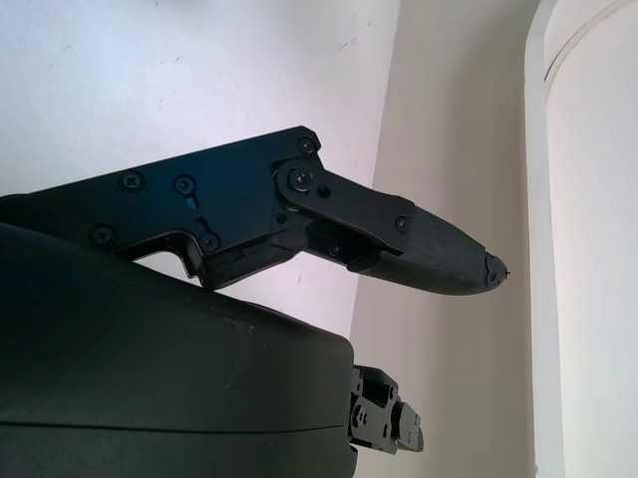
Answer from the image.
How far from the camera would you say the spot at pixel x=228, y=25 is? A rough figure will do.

12 in

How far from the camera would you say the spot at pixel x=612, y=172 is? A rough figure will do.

27 in

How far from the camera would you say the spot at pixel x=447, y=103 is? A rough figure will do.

31 in

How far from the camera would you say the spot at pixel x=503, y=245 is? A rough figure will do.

27 in

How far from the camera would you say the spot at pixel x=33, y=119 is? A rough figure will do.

7 in

